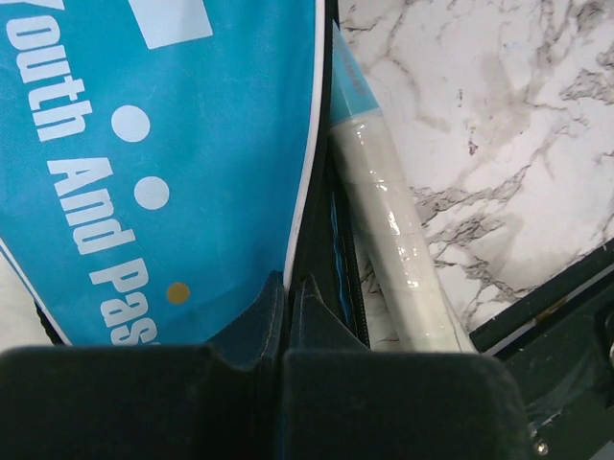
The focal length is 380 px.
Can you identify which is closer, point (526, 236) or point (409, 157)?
point (409, 157)

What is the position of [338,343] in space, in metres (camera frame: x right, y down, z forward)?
(0.006, 0.024, 0.081)

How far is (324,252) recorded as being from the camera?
177mm

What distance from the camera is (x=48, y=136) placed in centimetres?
12.2

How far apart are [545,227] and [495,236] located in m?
0.04

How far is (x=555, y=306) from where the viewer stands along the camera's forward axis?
0.868ft

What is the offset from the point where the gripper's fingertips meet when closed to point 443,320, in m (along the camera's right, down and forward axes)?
(0.067, 0.020, 0.020)

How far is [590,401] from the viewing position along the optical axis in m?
0.28

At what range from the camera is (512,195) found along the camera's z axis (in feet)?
0.78

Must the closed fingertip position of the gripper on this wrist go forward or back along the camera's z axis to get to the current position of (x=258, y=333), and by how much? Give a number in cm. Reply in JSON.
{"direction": "back", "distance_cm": 6.3}

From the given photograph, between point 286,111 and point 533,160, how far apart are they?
0.18 metres

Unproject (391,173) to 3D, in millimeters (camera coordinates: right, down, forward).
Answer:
(33, -25, 152)

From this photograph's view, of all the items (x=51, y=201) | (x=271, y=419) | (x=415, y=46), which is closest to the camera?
(x=271, y=419)

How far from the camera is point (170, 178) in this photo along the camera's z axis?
135 millimetres

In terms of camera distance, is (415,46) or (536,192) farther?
(536,192)

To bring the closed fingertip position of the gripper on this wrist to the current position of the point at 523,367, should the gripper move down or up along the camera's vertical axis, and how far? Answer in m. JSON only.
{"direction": "down", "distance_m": 0.074}

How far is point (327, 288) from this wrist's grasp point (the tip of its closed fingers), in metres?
0.04

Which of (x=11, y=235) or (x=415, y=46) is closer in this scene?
(x=11, y=235)

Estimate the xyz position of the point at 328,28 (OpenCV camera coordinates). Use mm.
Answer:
(7, -72, 130)

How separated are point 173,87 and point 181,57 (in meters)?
0.01

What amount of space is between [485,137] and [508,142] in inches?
0.74

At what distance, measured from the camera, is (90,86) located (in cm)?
12.4

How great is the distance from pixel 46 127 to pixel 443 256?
0.655 ft

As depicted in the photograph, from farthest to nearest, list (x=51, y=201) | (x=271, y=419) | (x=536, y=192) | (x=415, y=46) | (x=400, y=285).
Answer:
(x=536, y=192) → (x=415, y=46) → (x=400, y=285) → (x=51, y=201) → (x=271, y=419)

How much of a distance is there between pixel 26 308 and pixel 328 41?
0.16 metres

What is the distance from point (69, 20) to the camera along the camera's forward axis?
0.396ft

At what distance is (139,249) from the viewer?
135 mm
